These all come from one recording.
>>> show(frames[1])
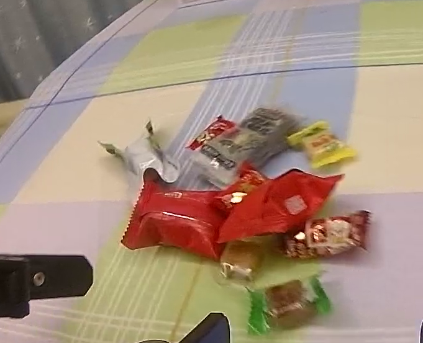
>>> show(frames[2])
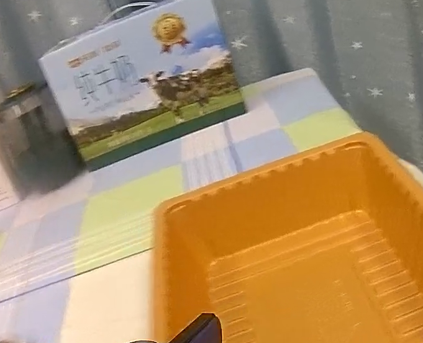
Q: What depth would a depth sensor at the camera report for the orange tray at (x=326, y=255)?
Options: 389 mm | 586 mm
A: 389 mm
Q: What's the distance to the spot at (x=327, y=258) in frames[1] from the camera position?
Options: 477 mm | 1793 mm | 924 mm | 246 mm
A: 246 mm
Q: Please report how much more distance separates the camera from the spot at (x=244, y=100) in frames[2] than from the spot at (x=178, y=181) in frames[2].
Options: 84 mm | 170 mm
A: 170 mm
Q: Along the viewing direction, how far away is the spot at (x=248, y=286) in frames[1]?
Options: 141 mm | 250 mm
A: 250 mm
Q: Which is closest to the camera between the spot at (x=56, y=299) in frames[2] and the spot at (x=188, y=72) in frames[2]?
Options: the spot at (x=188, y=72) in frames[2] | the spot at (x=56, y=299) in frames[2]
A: the spot at (x=56, y=299) in frames[2]
